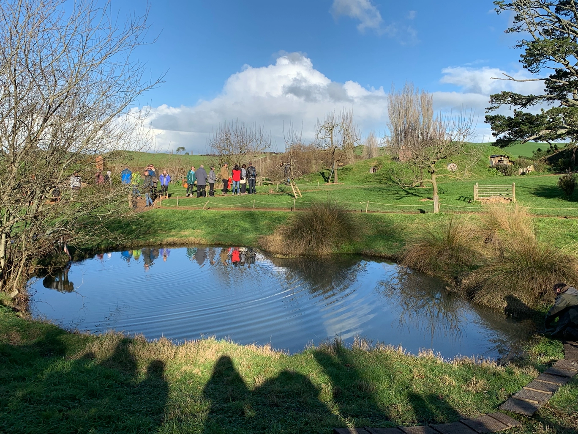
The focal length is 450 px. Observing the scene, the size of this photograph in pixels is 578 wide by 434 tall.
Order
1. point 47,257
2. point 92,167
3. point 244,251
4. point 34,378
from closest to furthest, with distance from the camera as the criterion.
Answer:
point 34,378, point 92,167, point 47,257, point 244,251

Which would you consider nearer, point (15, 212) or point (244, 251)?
point (15, 212)

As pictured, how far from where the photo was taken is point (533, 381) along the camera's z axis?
529 centimetres

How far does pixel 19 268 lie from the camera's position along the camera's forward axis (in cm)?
891

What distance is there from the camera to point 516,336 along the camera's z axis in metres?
7.96

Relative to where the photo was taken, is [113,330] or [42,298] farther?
[42,298]

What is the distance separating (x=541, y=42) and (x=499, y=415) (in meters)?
17.6

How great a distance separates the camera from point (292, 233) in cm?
1577

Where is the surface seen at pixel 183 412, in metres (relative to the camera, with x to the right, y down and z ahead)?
(-1.01, 1.87, 4.30)

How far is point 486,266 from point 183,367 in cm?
759

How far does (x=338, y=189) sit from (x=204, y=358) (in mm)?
26130

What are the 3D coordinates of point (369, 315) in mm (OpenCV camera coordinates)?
(1699, 2072, 9414)

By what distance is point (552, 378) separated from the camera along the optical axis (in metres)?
5.37

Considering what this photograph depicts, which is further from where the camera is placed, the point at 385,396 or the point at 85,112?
the point at 85,112

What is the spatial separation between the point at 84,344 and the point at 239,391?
261 centimetres

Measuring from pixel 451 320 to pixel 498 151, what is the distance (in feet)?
148

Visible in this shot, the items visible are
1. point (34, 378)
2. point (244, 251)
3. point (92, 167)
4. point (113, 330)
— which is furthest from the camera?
point (244, 251)

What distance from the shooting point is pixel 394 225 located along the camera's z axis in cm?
1784

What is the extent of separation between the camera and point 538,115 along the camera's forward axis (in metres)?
19.1

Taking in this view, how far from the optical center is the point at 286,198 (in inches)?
1000

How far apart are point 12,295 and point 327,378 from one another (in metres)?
6.81

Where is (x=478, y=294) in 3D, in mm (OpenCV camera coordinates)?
(4204, 1711, 9945)

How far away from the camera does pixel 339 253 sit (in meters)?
15.6
